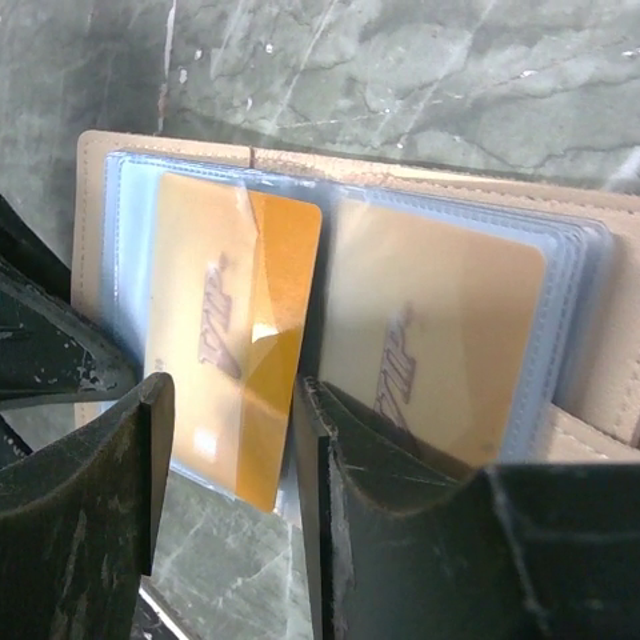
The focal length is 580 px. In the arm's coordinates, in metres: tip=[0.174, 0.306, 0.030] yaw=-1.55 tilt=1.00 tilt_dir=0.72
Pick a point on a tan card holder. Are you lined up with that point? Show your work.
Tan card holder: pixel (596, 432)
Spot straight below the gripper: (254, 383)
Gap right in the picture ≈ 0.079 m
Gap up in the picture ≈ 0.004 m
Picture right, in the arm's axes = (cos(yaw), sin(yaw)) = (cos(-1.55), sin(-1.55)) = (0.021, -1.000)
Picture up, in the arm's axes = (-sin(yaw), cos(yaw)) = (1.000, 0.021)
Move = gap right × picture right + gap up × picture up = 0.079 × (0.021, -1.000) + 0.004 × (1.000, 0.021) = (0.006, -0.079) m
Target = tip + move = (0.174, 0.306) + (0.006, -0.079) = (0.180, 0.227) m
Distance to move = √(0.006² + (-0.079)²) = 0.079 m
Lined up (within 0.02 m)? 0.079 ≥ 0.02, so no
